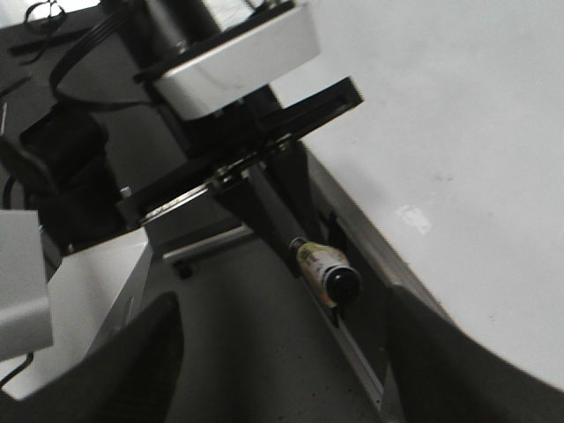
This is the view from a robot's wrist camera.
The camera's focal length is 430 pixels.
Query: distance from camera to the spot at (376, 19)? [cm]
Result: 41.5
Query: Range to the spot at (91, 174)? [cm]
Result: 46.1
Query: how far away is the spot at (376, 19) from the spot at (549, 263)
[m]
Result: 0.272
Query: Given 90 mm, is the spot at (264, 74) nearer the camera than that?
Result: No.
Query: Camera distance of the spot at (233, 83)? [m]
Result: 0.181
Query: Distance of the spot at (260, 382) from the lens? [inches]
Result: 45.5
